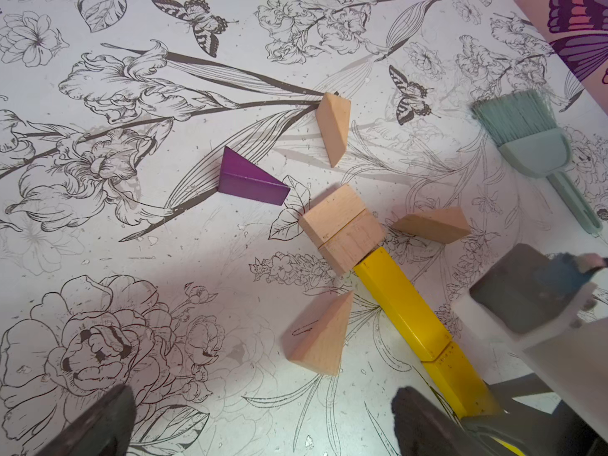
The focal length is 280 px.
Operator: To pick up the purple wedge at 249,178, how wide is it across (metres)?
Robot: 0.031 m.
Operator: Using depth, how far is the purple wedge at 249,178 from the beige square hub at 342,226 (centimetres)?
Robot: 9.0 cm.
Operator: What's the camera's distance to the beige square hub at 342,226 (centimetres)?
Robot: 24.7 cm.
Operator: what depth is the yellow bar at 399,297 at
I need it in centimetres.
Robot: 23.5 cm.
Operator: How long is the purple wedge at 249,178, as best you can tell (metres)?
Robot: 0.062 m.
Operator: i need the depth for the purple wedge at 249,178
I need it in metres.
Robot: 0.224 m.
